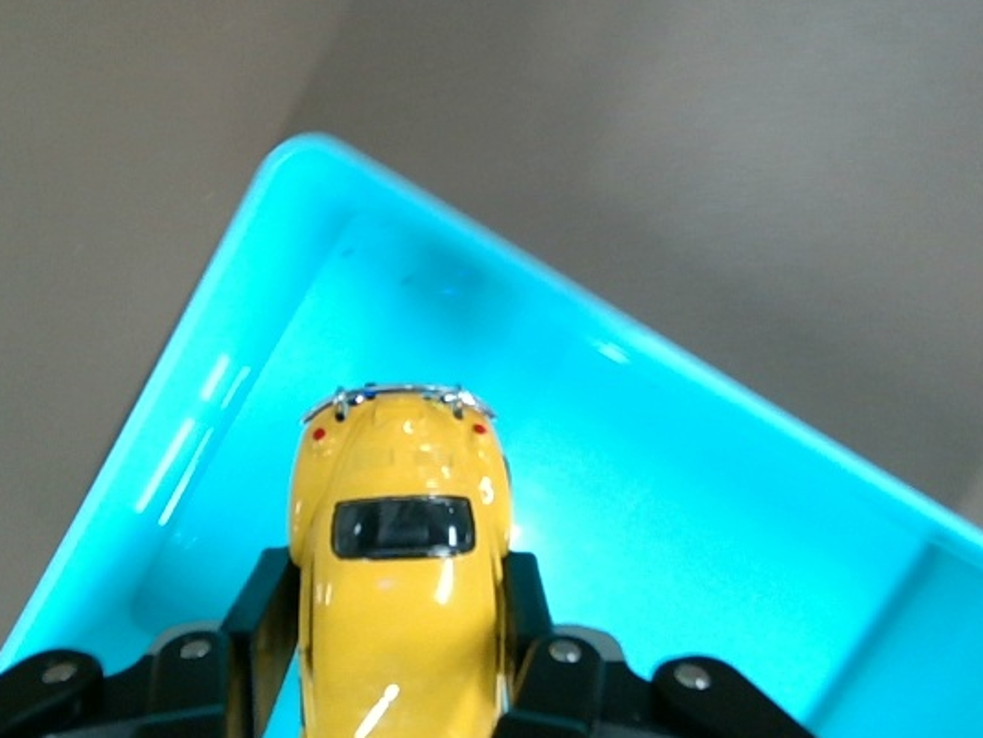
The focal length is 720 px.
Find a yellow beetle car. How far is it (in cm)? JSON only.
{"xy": [398, 494], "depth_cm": 14.1}
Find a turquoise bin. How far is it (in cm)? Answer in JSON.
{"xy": [696, 523], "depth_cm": 31.1}
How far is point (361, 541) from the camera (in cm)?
13.7
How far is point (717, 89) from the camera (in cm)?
29.5
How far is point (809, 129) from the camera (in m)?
0.29
